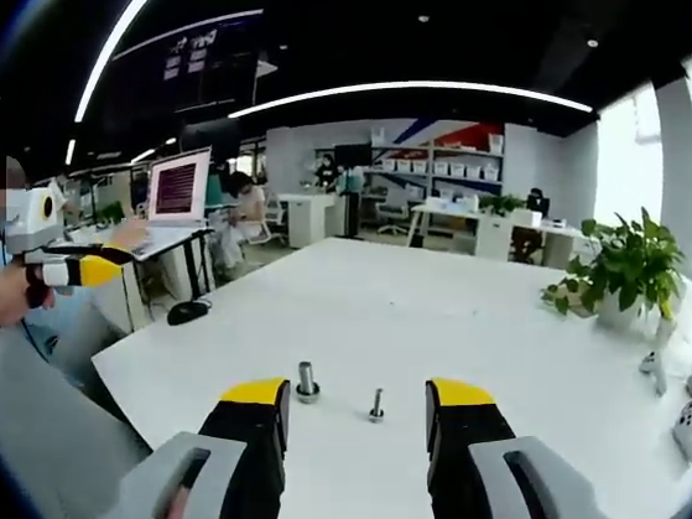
Q: Is distance camera to the open laptop at (x=178, y=187) smaller than 15 inches? (Y/N)
A: N
Q: is the black mouse at (x=187, y=311) more distant from the lens than the thinner small bolt at (x=376, y=404)
(Y/N)
A: Y
Q: Depth reading at the spot at pixel (x=534, y=157)?
A: around 163.2 inches
Q: Is the distance from the camera to the thicker stud at (x=306, y=382) greater than the distance to the spot at pixel (x=357, y=141)? (Y/N)
A: N
